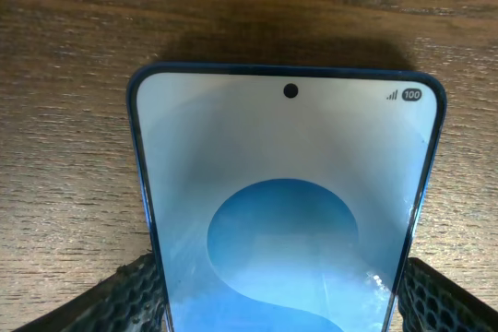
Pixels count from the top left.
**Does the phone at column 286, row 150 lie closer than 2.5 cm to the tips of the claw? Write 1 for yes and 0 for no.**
0

